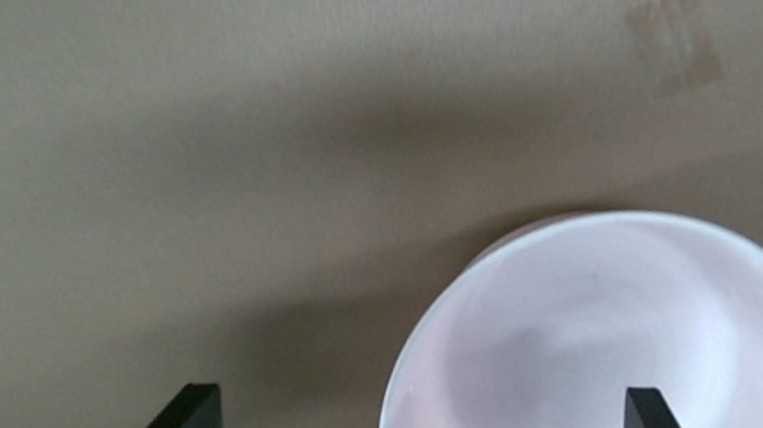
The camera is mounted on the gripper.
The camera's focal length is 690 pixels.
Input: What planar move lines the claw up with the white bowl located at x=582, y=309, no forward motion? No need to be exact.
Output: Right by 4 cm, up by 1 cm.
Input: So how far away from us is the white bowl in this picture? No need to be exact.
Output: Around 21 cm.
